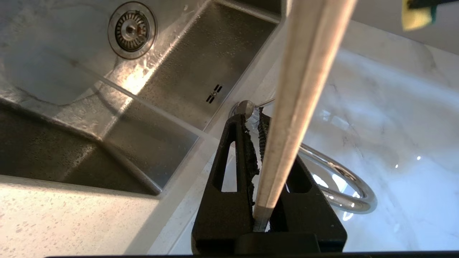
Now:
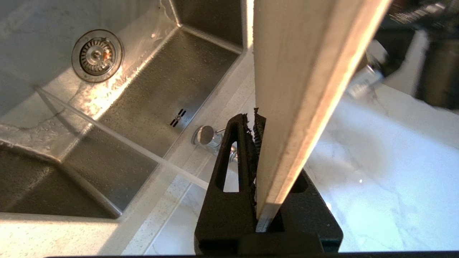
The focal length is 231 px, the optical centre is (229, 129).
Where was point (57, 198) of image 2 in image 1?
[101, 174]
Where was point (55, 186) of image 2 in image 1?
[98, 163]
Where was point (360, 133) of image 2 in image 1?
[415, 107]
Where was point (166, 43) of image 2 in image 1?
[198, 16]
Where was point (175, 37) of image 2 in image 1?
[208, 10]
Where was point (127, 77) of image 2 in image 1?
[161, 53]
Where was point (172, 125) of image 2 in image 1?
[208, 101]
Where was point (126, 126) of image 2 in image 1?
[162, 104]
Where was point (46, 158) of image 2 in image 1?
[88, 135]
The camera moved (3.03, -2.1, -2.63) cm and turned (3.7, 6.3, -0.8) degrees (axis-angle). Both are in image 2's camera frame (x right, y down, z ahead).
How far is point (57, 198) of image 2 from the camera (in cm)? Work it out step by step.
Same point in image 1: (101, 174)
Lens distortion: small
With the camera's turn undone = (101, 174) rotated by (-3.7, -6.3, 0.8) degrees = (62, 191)
Shift in y = 191 - 198 = -7 px, too small to triangulate
Estimated depth ≈ 42.5 cm
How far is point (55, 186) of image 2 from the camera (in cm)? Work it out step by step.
Same point in image 1: (98, 163)
Lens distortion: small
With the camera's turn undone = (98, 163) rotated by (-3.7, -6.3, 0.8) degrees = (60, 179)
Shift in y = 179 - 186 = -7 px, too small to triangulate
Estimated depth ≈ 45.7 cm
